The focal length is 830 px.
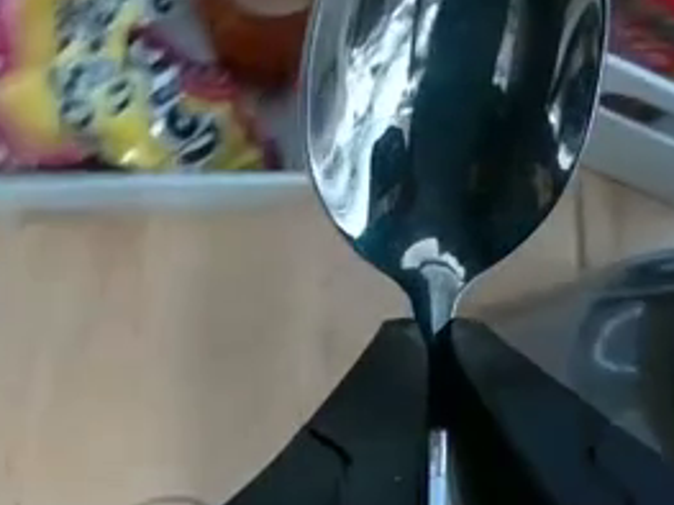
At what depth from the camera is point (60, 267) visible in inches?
8.89

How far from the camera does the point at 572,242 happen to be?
0.844 ft

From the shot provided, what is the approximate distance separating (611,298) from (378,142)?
17.5 cm

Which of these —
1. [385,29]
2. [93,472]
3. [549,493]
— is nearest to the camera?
[549,493]

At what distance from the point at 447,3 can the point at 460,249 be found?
0.031 metres

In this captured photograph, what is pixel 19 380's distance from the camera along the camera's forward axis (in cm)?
22.1

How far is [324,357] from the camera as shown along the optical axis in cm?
23.8

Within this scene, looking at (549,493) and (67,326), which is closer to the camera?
(549,493)

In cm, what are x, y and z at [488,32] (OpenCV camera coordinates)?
(1.9, -2.8, 10.4)

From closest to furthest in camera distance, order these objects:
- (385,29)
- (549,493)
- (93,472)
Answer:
(549,493) < (385,29) < (93,472)

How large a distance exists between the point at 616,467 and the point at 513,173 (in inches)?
1.88

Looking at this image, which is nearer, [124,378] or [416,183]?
[416,183]

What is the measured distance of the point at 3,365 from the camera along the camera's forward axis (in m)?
0.220

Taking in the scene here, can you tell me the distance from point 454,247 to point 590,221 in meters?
0.166

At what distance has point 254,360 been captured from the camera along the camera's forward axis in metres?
0.234

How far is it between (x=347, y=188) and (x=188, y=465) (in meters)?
0.145

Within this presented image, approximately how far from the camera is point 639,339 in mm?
258

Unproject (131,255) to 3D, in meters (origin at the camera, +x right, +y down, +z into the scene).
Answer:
(-0.055, 0.001, 0.230)

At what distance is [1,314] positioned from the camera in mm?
222

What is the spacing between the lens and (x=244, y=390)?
233 millimetres

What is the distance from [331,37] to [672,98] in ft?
0.359

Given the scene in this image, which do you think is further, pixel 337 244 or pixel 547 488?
pixel 337 244

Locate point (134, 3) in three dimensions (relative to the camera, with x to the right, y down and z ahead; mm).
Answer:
(-39, -48, 163)
